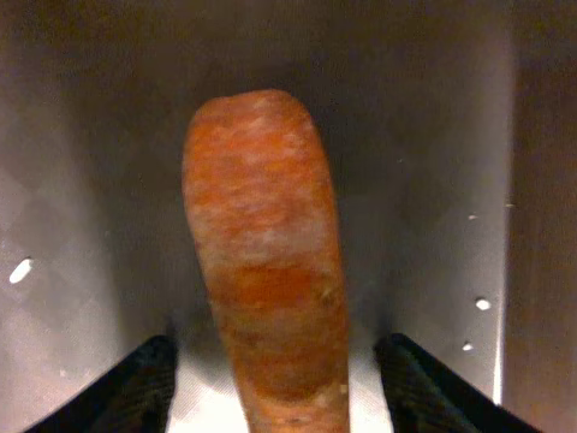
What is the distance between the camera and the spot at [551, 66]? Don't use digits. eighty-six millimetres
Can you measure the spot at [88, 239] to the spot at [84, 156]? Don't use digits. nineteen millimetres
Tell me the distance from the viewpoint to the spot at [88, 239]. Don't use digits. eighty-nine millimetres
